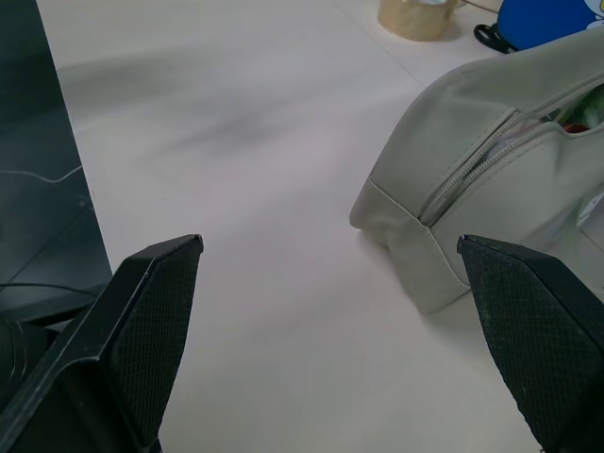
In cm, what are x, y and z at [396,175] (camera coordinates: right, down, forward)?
(6.0, -3.0, 22.2)

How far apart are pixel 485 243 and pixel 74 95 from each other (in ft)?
1.384

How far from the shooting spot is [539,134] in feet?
0.598

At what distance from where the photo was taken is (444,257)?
8.48 inches

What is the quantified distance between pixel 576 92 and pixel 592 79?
0.017 metres

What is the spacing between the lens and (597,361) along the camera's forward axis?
57 mm

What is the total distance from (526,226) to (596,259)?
0.660ft

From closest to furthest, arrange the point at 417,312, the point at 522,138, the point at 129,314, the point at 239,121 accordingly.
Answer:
the point at 129,314
the point at 522,138
the point at 417,312
the point at 239,121

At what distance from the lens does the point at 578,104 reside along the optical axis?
228 millimetres

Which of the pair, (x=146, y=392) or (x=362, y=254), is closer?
(x=146, y=392)

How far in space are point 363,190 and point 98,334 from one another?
0.217m

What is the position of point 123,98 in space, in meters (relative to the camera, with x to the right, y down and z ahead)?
(-0.180, -0.132, 0.384)

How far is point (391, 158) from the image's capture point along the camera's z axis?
22.4 cm

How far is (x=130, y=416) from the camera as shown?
6.1 centimetres

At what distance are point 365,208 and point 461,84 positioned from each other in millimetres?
97

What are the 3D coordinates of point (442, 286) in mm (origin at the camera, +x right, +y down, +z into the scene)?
(89, 37, 229)

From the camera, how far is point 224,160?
13.57 inches

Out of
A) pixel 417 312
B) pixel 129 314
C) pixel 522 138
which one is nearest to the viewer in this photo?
pixel 129 314

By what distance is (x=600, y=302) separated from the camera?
6.4cm

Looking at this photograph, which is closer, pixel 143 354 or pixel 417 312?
pixel 143 354

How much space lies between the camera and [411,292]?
0.266m

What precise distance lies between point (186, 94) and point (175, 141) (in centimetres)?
7.3

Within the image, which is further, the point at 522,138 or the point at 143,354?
the point at 522,138
